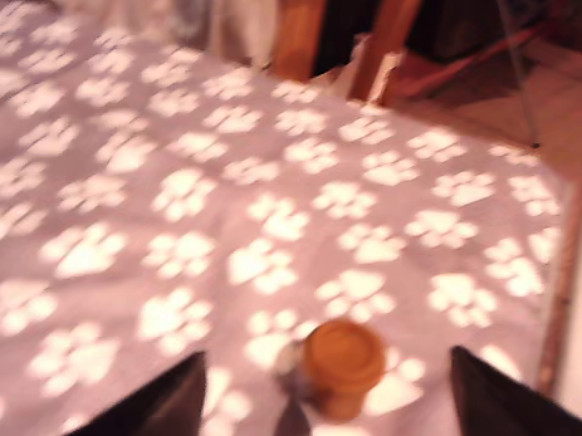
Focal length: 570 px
<question>The capsule at (338, 366) vs the surface at (384, 264): is the first one nearer the camera?</question>
<answer>Yep.</answer>
<question>The surface at (450, 215) vs the surface at (482, 13): is the first one nearer the camera?</question>
<answer>Yep.</answer>
<question>The surface at (396, 223) vs the surface at (107, 282): is the first one nearer the camera?</question>
<answer>Nope.</answer>
<question>The surface at (214, 410): more than 9.4 cm from the lens or not?</question>
<answer>Yep.</answer>
